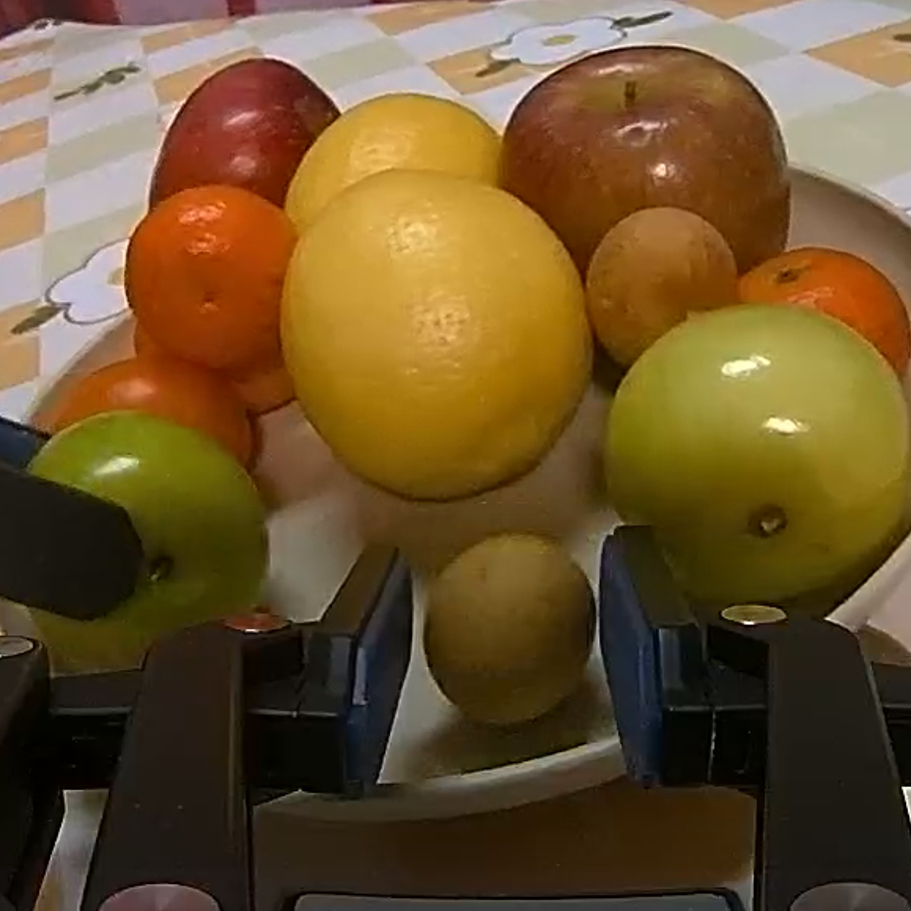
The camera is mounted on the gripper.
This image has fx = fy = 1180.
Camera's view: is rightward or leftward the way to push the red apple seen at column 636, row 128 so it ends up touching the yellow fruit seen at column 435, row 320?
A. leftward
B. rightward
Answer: A.
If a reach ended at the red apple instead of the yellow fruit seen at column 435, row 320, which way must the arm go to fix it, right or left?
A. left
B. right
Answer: A.
